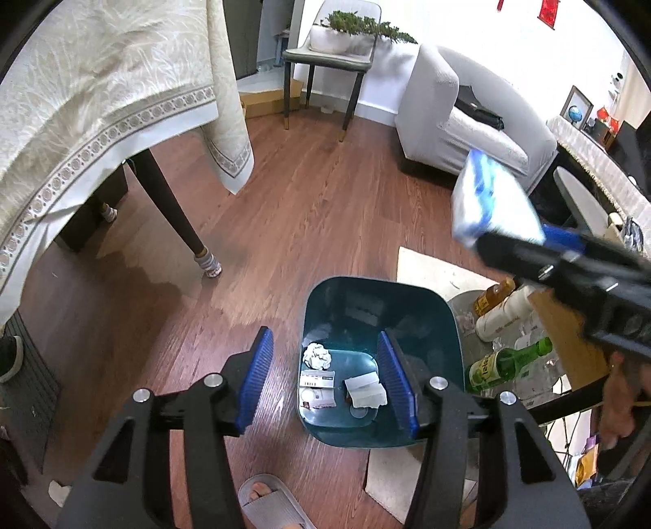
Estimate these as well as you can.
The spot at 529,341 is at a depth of 0.32 m.
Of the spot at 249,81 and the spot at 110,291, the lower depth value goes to the spot at 110,291.
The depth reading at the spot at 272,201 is 0.81 m.
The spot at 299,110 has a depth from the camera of 1.34 m.
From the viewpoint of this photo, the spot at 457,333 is 0.31 m away.
